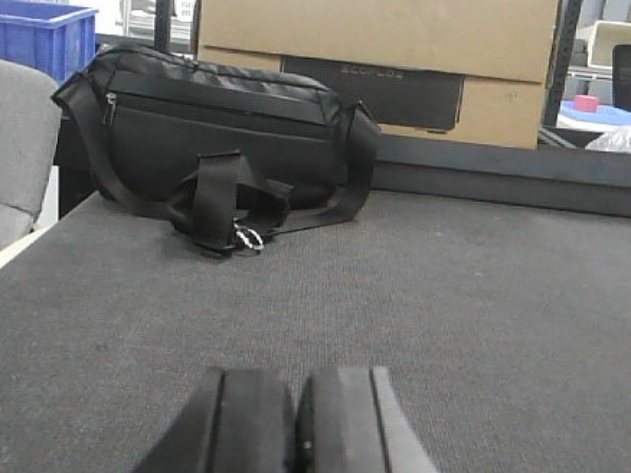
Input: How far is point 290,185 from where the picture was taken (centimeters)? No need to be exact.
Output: 80
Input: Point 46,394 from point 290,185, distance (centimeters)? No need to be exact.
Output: 43
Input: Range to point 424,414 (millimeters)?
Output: 439
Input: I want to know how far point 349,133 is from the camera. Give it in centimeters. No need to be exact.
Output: 81
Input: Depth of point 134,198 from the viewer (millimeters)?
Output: 753
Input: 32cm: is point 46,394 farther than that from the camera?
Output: yes
